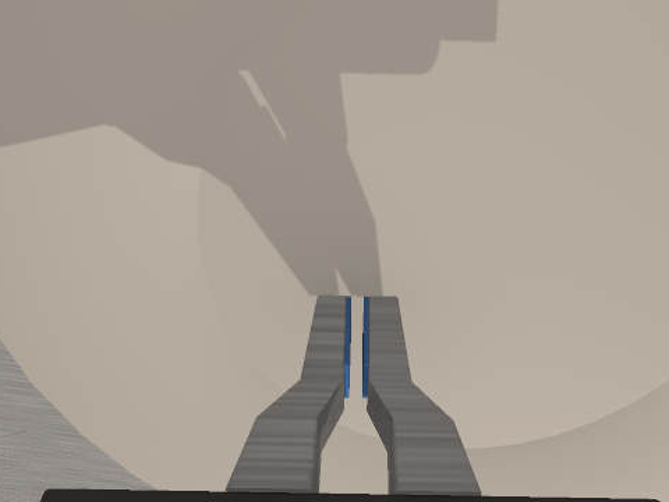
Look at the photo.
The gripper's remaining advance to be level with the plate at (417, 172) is eighteen millimetres.
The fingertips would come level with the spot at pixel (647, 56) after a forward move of twenty-five millimetres.
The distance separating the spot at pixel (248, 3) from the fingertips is seventy-five millimetres.
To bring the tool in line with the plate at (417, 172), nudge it right.
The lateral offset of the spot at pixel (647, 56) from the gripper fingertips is sixty-one millimetres to the right.
